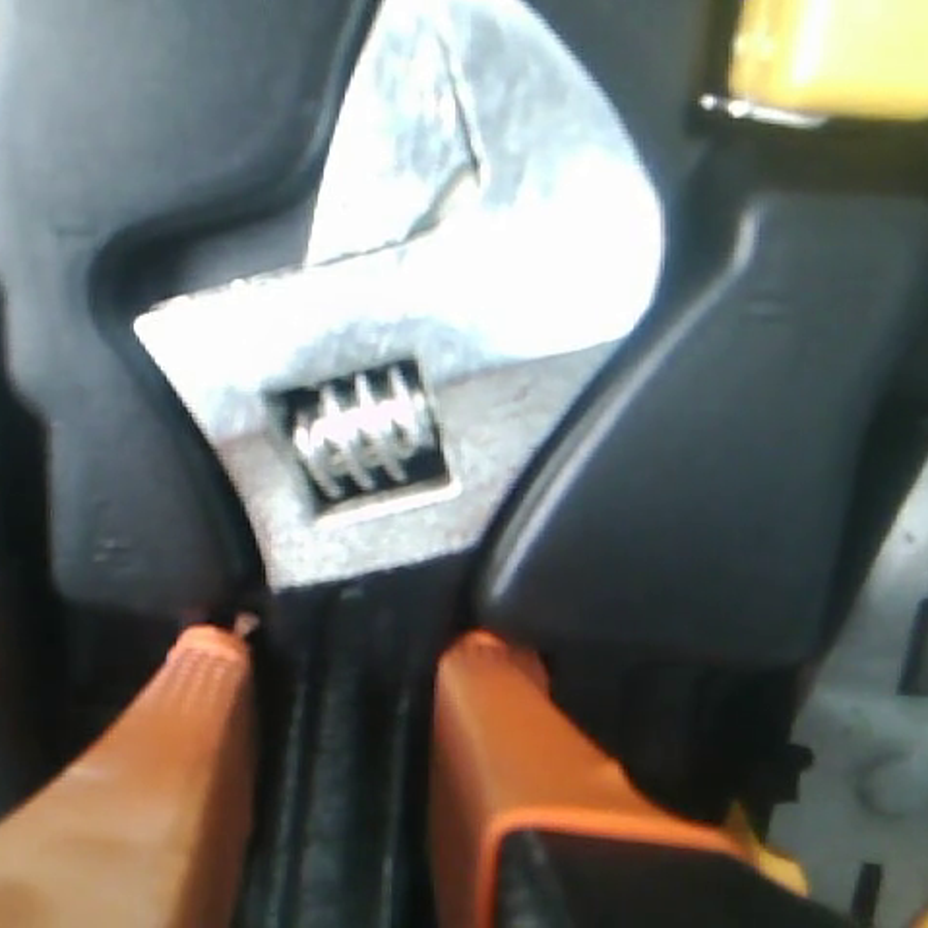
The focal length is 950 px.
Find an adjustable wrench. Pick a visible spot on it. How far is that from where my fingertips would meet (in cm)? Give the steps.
Where the fingertips would meet: at (344, 675), depth ~ 12.0 cm
Adjustable wrench: at (390, 369), depth ~ 9.4 cm
Forward = object depth - fingertip depth = 9.4 - 12.0 = -2.6 cm
Right of the fingertips ~ 0.5 cm
Down from the fingertips ~ -3.7 cm
Distance = sqrt(forward**2 + right**2 + down**2) = sqrt((-2.6)**2 + 0.5**2 + (-3.7)**2) = 4.5 cm
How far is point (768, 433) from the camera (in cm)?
9.3
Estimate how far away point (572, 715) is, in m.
0.109
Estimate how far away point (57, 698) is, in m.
0.116
